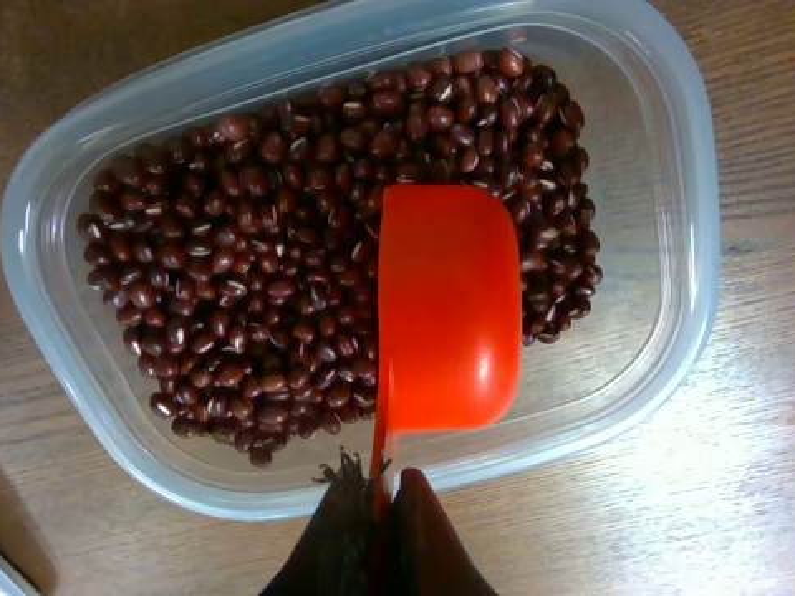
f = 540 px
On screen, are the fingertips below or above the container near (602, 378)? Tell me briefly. In the picture, the fingertips are below the container near (602, 378).
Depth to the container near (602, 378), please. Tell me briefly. About 22.1 centimeters from the camera.
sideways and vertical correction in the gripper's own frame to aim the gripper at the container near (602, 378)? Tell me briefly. Go 8.7 centimeters right and 5.1 centimeters down.
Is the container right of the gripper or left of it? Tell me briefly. right
